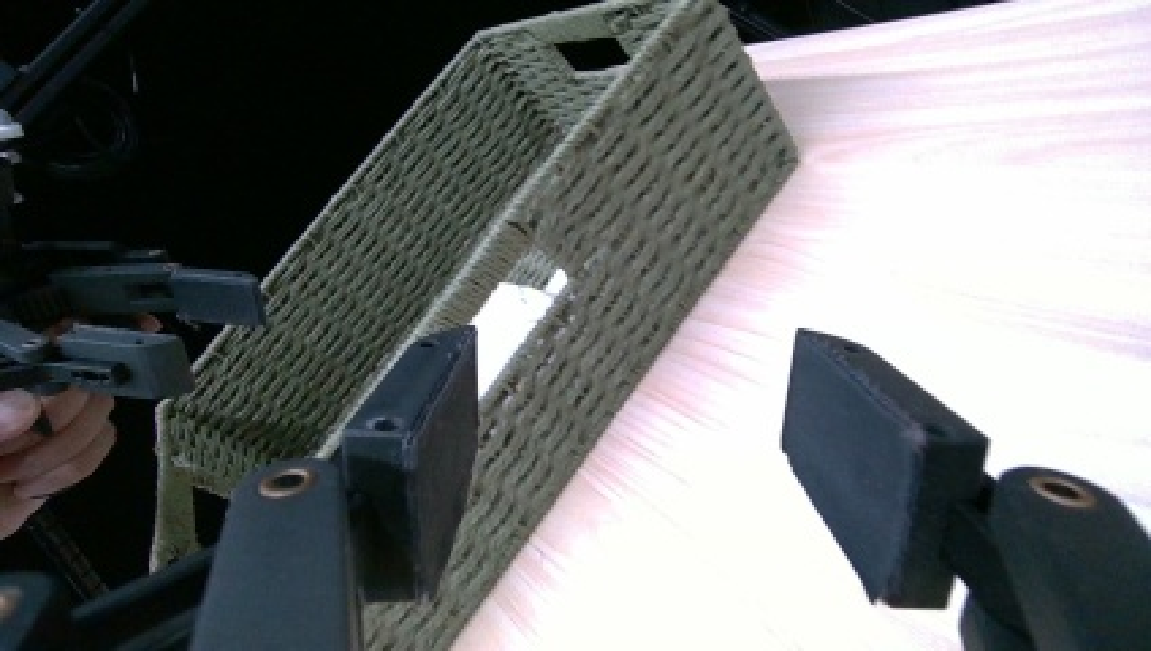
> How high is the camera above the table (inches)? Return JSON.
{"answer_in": 9.3}
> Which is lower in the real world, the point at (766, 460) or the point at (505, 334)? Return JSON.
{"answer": "point at (766, 460)"}
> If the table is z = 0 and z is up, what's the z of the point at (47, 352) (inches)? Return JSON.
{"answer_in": 8.3}
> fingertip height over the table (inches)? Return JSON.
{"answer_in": 6.2}
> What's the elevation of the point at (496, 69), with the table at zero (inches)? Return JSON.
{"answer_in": 3.4}
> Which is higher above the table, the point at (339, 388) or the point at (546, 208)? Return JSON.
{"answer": "point at (546, 208)"}
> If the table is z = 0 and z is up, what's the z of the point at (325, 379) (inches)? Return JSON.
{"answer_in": 1.2}
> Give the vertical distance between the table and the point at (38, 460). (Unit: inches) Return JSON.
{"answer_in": 7.0}
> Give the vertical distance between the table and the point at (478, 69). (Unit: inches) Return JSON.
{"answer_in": 3.8}
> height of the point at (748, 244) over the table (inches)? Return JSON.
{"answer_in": 0.0}
